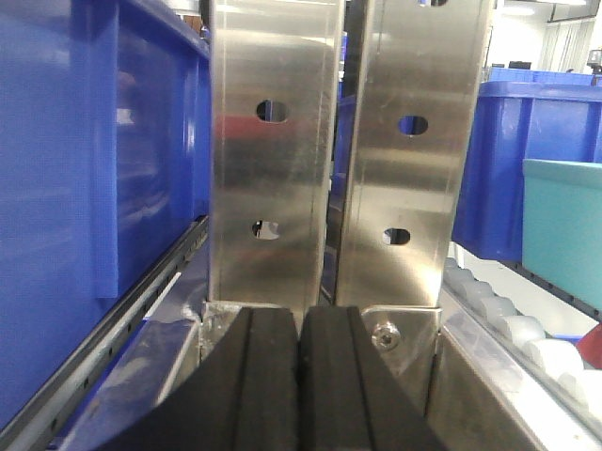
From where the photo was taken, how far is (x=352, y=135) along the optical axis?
18.1 cm

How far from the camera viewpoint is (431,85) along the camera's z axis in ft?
0.580

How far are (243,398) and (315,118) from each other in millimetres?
123

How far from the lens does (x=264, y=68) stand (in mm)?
166

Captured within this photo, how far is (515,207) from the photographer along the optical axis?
1.452 ft

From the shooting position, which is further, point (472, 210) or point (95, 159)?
point (472, 210)

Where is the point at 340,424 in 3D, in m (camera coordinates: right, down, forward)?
(0.007, 0.029, 0.062)

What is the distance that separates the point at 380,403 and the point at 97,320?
23.7 centimetres

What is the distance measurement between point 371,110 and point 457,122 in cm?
3.4

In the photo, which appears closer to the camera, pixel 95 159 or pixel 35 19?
pixel 35 19

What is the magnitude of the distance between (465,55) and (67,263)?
0.648 ft

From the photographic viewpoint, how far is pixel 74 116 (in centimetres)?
21.5

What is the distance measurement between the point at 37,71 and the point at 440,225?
0.174 meters

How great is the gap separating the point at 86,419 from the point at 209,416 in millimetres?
54

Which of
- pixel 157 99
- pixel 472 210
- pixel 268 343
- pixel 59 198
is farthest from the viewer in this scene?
pixel 472 210

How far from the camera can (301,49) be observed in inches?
6.49

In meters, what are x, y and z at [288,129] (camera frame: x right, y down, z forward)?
(-0.001, -0.028, 0.173)

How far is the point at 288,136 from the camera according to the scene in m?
0.174

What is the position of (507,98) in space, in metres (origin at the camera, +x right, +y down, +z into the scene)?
(0.196, -0.096, 0.421)

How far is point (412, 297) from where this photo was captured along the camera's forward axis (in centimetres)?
19.9

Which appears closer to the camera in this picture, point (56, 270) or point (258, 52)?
point (258, 52)

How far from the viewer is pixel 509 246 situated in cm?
46.6

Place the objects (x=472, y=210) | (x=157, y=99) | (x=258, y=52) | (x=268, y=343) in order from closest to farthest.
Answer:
(x=268, y=343)
(x=258, y=52)
(x=157, y=99)
(x=472, y=210)
